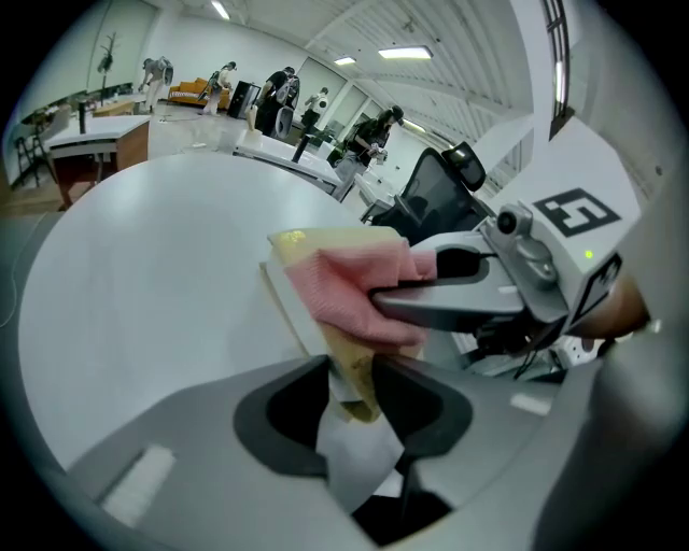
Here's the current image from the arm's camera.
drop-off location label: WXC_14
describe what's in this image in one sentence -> Two grippers hold a pink cloth and a yellowish, flat-sided item over a round white table, with several people standing in a bright room behind.
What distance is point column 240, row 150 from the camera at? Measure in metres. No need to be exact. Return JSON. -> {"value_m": 0.63}
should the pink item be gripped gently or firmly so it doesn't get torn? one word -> Gently
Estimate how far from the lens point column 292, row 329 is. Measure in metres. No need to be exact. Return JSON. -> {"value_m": 0.14}
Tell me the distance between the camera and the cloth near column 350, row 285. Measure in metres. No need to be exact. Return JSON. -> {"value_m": 0.11}
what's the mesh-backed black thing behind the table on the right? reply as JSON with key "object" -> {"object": "office chair"}
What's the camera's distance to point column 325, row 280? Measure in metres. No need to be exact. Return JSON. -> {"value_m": 0.11}
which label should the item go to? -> WXC_14
